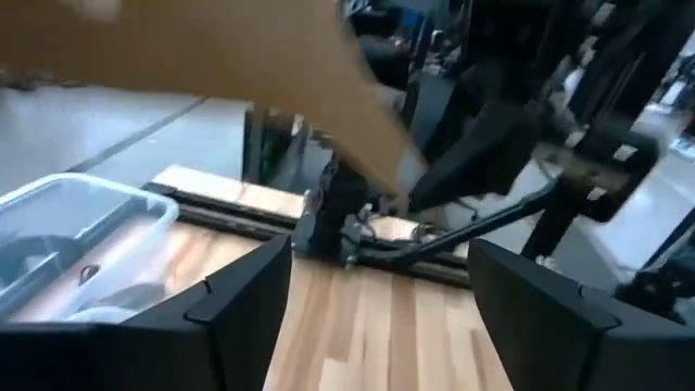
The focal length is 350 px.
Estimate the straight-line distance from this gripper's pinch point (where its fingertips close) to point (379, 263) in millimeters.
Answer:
566

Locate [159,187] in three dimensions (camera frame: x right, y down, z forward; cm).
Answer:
(-39.8, -2.4, 73.0)

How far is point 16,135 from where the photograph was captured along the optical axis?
238.8 centimetres

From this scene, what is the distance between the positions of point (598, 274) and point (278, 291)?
113.64 inches

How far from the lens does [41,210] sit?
46.8 centimetres

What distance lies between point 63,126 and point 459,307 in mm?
3165

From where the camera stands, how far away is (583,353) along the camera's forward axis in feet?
0.200

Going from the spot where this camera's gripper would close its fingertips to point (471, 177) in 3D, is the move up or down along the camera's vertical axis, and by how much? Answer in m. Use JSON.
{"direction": "up", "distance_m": 0.031}

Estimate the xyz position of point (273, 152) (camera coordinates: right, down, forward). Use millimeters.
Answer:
(-485, -293, 2233)

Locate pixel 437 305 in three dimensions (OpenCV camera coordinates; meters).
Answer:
(0.154, 0.189, 0.619)

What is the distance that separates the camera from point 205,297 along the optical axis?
68 mm

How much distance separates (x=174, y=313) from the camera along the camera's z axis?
62 mm

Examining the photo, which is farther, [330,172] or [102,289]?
[330,172]

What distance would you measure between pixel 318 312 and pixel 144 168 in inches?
89.32

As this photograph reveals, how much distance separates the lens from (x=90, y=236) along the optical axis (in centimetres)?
56.4

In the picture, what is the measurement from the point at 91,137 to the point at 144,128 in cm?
38.1

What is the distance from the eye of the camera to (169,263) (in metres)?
0.583

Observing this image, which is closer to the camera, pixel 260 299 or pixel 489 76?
pixel 260 299

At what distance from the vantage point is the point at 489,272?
0.092 metres

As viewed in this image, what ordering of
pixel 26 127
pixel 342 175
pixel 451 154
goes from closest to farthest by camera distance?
pixel 451 154
pixel 342 175
pixel 26 127

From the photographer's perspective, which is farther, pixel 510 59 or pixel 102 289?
pixel 102 289

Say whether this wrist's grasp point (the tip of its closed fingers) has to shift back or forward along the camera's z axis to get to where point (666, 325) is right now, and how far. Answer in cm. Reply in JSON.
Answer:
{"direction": "back", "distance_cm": 5.1}

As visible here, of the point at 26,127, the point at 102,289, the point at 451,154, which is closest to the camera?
the point at 451,154

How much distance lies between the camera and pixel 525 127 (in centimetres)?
19.1

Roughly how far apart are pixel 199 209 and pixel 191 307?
2.281 feet

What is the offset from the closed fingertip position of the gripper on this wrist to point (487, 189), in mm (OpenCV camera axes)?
(75, -25, 109)

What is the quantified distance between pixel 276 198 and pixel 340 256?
24.0 centimetres
